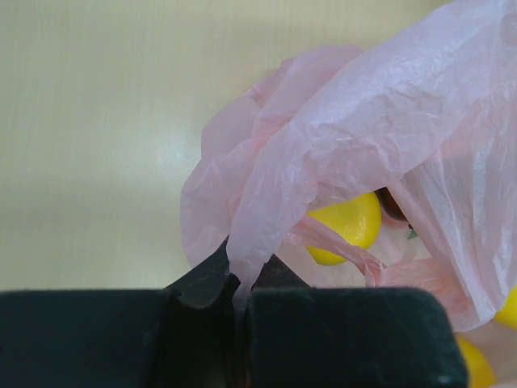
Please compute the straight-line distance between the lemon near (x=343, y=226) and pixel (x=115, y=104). 0.207 meters.
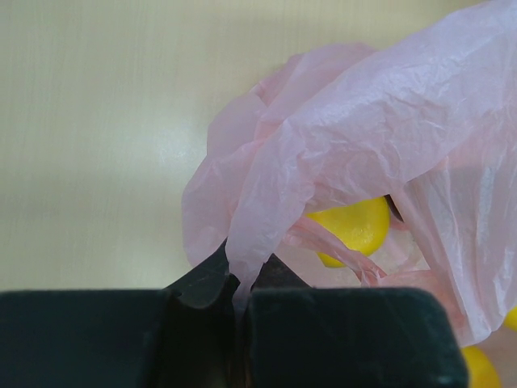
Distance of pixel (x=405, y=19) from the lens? 0.270 meters.
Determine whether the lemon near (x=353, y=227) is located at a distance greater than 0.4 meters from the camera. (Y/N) N.
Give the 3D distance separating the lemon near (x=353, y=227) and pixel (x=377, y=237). 0.020 meters.
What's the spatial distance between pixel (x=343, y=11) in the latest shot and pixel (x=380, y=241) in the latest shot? 0.194 meters.
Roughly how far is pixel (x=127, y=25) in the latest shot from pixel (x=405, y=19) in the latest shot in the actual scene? 0.234 meters.
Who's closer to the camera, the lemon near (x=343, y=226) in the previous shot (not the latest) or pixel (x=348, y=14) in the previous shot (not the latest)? The lemon near (x=343, y=226) in the previous shot (not the latest).
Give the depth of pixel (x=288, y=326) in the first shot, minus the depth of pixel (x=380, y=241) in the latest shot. -0.196 meters.
